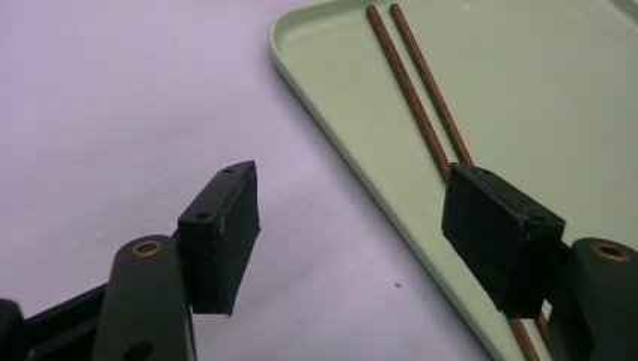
Prompt: Please determine how far apart pixel (x=259, y=328) and pixel (x=45, y=292) are.
(A) 5.2 cm
(B) 8.4 cm
Response: (B) 8.4 cm

Prompt: Please determine how far apart pixel (x=268, y=312) and pixel (x=184, y=167) are.
(A) 25.7 cm
(B) 14.3 cm
(C) 46.2 cm
(D) 8.0 cm
Response: (D) 8.0 cm

Prompt: Please determine how far apart pixel (x=303, y=36) and pixel (x=345, y=254) are.
(A) 14.3 cm
(B) 8.2 cm
Response: (A) 14.3 cm

Prompt: Which is closer to where the photo was taken from, pixel (x=381, y=74) or pixel (x=45, y=292)?
(A) pixel (x=381, y=74)
(B) pixel (x=45, y=292)
Response: (B) pixel (x=45, y=292)

Prompt: Need the closer of pixel (x=259, y=328) and pixel (x=303, y=36) to the camera.
(A) pixel (x=259, y=328)
(B) pixel (x=303, y=36)
Response: (A) pixel (x=259, y=328)

Prompt: Quick sanity check: pixel (x=345, y=254) more than 7 cm out from the camera?
(A) Yes
(B) No
Response: (A) Yes

